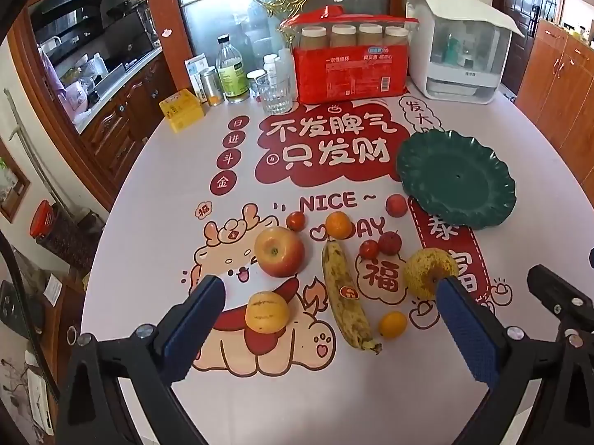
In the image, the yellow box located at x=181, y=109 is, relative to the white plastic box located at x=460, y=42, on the left.
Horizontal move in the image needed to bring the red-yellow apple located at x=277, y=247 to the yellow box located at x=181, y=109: left.
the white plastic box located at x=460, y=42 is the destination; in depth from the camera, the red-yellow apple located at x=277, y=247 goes farther
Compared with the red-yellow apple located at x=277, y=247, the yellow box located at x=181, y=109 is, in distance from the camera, farther.
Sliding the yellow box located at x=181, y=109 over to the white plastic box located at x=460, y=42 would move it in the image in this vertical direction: up.
